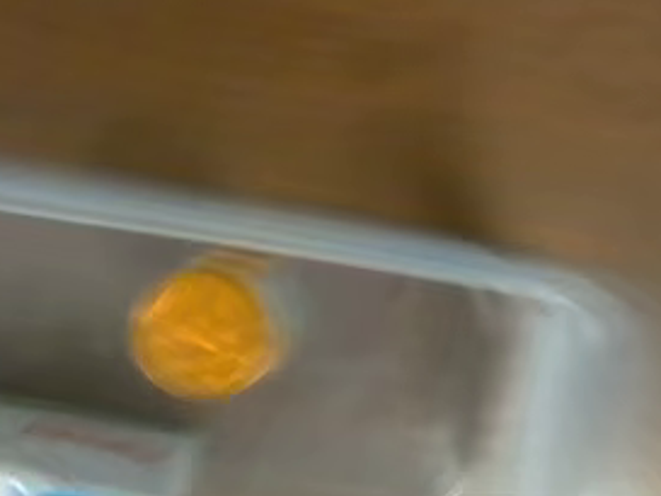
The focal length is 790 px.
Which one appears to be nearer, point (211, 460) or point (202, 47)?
point (202, 47)

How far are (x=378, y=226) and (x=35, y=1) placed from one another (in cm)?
14.1

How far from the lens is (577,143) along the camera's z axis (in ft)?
0.907

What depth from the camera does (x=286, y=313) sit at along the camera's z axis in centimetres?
29.1

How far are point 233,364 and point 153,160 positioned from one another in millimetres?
87

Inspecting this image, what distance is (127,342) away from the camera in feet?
0.969

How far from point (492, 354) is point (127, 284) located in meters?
0.137

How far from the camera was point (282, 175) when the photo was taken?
283 mm

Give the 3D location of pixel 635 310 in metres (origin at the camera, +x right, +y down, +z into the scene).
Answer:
(0.114, 0.023, 0.285)

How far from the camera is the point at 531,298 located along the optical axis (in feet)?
0.938

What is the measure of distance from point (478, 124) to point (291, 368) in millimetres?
112

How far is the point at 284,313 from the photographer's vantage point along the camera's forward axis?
0.291 meters

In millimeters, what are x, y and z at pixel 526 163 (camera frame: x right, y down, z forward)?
(70, -30, 278)

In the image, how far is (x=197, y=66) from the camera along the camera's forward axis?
0.279 metres

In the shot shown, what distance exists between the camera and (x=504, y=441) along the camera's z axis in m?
0.295

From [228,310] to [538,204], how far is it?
0.119 meters

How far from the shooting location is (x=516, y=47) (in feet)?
0.894

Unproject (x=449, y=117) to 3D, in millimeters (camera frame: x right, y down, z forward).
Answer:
(42, -46, 277)

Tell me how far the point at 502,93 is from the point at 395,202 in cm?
5.3
